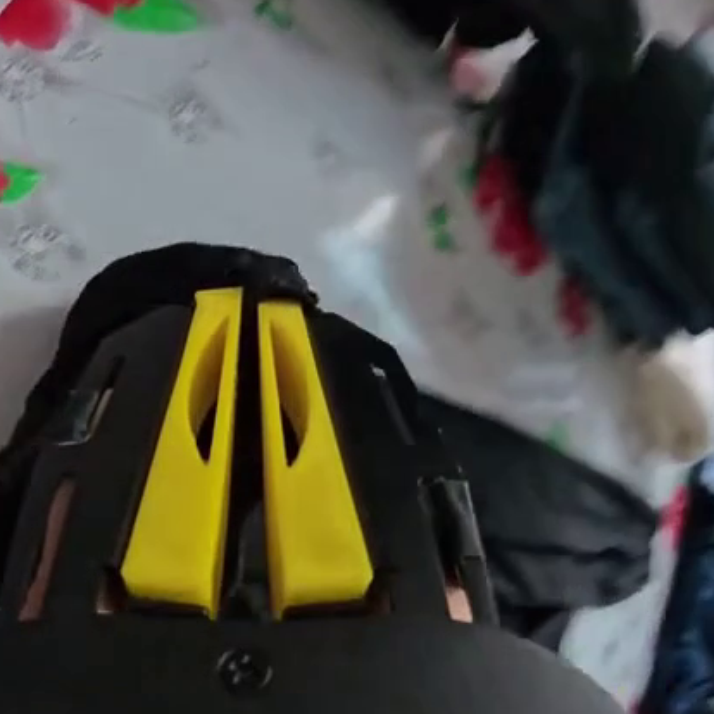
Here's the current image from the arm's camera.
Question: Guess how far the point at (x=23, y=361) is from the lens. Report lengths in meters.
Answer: 0.215 meters.

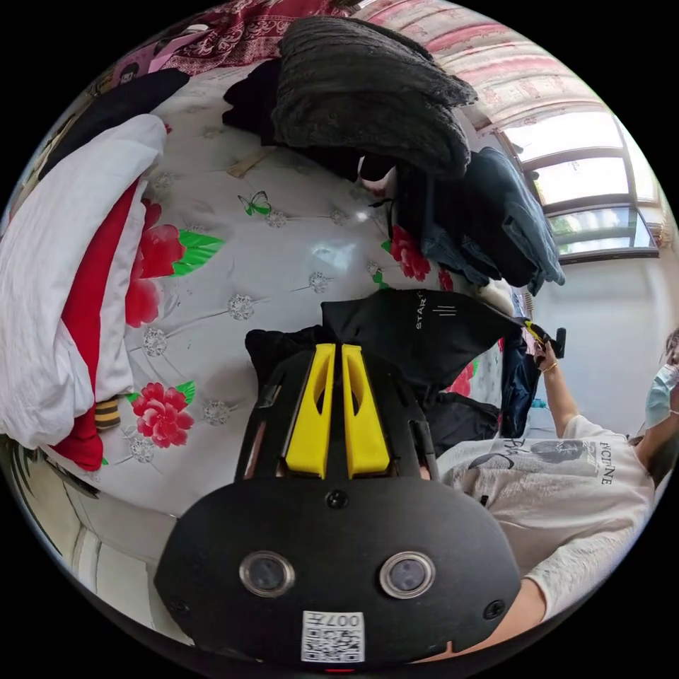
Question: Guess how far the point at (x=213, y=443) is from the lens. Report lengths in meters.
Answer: 0.206 meters.

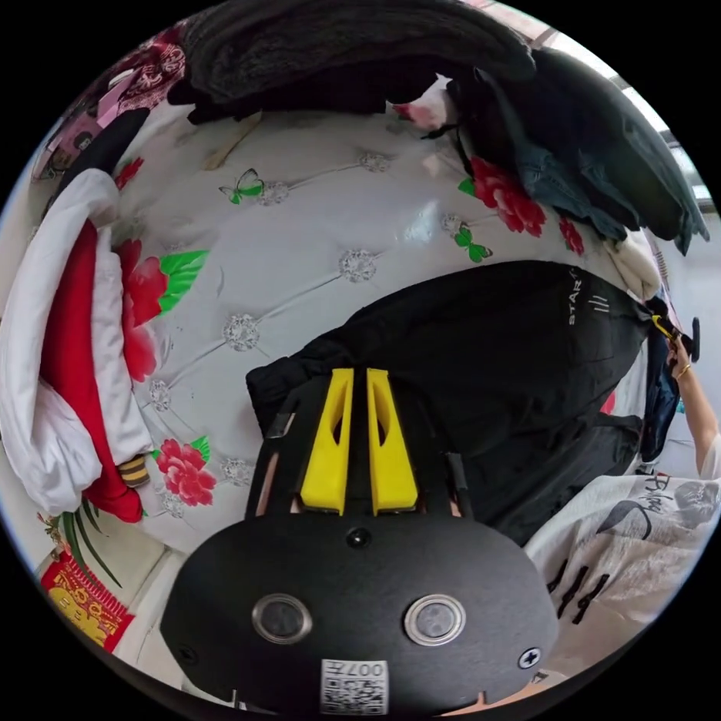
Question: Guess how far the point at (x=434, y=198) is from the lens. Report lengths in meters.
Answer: 0.201 meters.

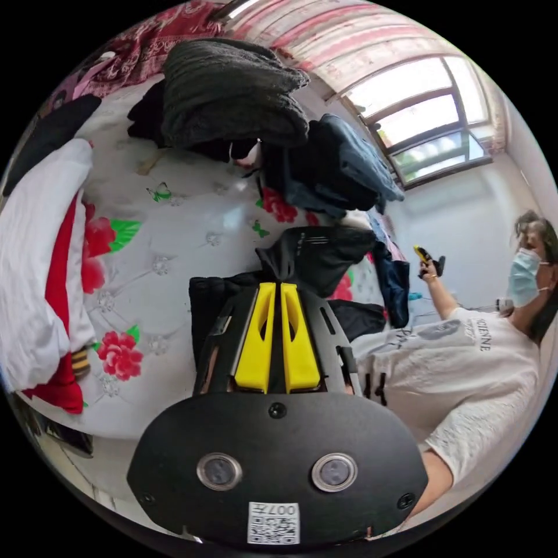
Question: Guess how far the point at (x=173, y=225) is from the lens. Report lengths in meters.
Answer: 0.270 meters.

